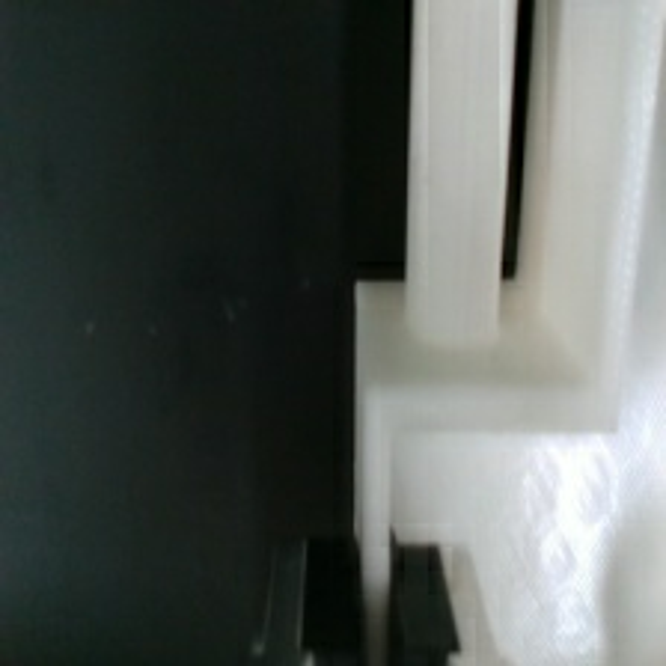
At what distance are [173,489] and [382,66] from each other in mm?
63

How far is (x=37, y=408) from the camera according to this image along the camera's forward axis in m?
0.095

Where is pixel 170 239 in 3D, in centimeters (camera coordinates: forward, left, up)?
(8.8, 3.1, 0.9)

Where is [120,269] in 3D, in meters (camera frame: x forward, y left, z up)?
(0.089, 0.041, 0.006)

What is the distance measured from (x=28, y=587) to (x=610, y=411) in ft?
0.433

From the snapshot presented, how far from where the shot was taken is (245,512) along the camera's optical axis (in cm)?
9.9

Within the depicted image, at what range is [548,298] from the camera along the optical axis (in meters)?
0.107

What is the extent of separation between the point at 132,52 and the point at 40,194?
24 millimetres

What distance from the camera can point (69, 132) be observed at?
85 millimetres

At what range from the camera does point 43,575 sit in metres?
0.102

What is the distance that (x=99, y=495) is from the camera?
0.323 ft

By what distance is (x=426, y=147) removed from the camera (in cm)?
9.5

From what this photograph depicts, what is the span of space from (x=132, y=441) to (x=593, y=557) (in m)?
0.107

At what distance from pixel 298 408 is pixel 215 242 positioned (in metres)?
0.025

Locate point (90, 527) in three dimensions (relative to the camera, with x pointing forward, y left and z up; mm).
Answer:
(100, 52, -24)

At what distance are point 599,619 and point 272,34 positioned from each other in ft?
0.359

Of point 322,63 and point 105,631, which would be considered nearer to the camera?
point 322,63

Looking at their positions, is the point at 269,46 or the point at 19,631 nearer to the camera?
the point at 269,46

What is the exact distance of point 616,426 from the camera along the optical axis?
109 mm

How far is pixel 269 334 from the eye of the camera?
0.302 feet
